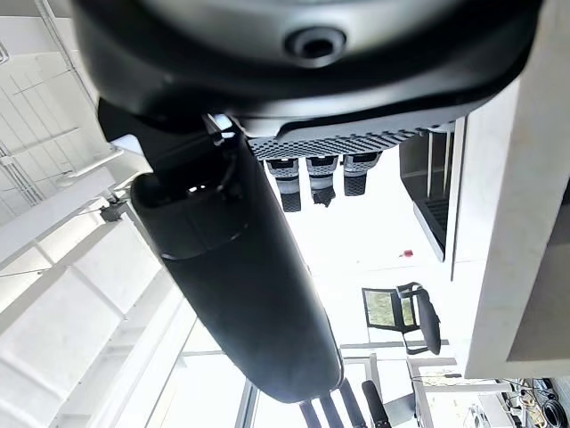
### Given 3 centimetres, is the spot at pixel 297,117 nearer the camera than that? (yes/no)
No.

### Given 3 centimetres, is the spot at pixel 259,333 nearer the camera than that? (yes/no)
No.

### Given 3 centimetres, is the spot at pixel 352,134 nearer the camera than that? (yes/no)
No.

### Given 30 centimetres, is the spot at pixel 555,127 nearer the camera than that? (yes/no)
Yes.

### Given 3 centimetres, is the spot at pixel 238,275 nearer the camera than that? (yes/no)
No.

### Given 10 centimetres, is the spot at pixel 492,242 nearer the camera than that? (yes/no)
No.

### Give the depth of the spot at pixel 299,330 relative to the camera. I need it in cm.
7.3

